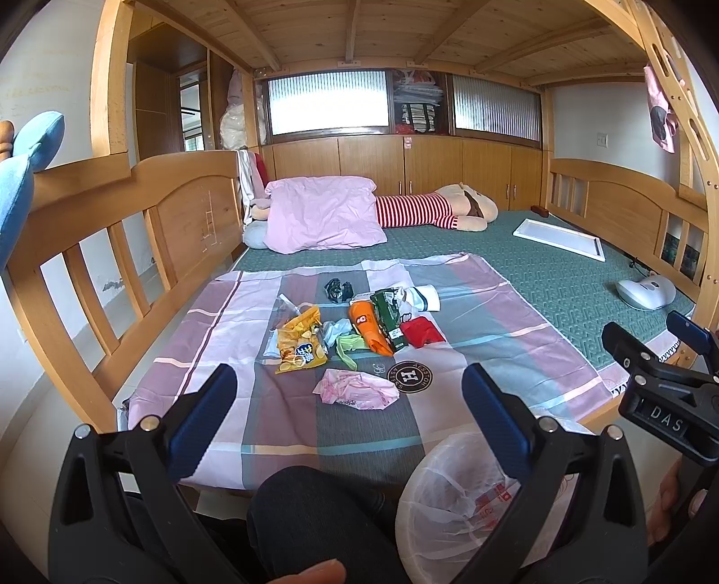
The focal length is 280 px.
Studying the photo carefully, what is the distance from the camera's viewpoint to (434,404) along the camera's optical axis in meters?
0.413

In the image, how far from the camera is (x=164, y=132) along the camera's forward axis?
6.263ft

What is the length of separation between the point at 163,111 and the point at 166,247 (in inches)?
94.26

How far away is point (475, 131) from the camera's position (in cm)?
142.7

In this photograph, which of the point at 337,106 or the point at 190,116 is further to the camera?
the point at 190,116

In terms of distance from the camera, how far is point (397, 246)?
1.073m

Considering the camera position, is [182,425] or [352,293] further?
[352,293]

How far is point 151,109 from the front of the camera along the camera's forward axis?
63.81 inches

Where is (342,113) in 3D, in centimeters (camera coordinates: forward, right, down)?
(141.8, -3.3, -105.4)

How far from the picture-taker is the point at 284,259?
103.8 centimetres

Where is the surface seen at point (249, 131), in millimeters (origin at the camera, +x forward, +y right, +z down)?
(1322, -563, -901)

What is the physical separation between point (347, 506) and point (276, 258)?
3.112 ft

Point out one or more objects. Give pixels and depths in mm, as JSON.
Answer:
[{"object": "yellow chip bag", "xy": [300, 341], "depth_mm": 493}, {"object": "red wrapper", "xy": [420, 331], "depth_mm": 536}, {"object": "small black scrap", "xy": [338, 289], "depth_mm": 710}, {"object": "striped sheet", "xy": [493, 341], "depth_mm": 529}, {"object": "dark green packet", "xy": [386, 318], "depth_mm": 523}]

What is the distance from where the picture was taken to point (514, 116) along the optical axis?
134.9cm

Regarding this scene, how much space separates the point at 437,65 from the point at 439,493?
72.82 inches

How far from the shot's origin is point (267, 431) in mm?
385

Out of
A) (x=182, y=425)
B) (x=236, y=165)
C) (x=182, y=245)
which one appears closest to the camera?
(x=182, y=425)

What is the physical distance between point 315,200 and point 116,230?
0.859 m
